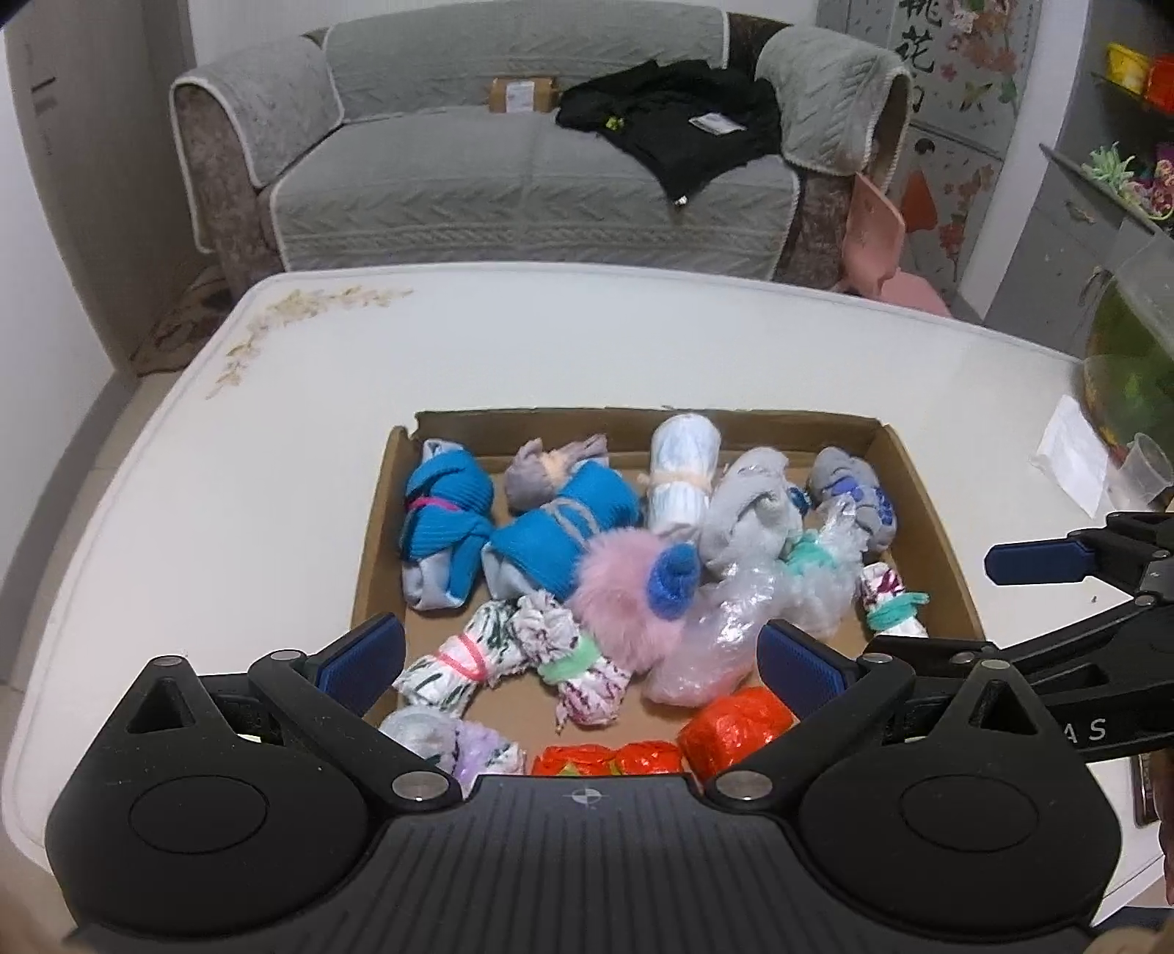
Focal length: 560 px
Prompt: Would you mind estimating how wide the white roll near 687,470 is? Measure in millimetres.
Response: approx. 33 mm

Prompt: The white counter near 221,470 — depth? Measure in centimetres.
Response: approx. 34.1 cm

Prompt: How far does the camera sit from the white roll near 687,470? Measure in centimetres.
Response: approx. 27.5 cm

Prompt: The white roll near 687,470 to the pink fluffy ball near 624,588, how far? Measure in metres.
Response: approx. 0.072 m

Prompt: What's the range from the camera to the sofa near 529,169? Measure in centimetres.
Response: approx. 89.3 cm

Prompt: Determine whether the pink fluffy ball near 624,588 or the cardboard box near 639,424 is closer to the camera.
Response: the pink fluffy ball

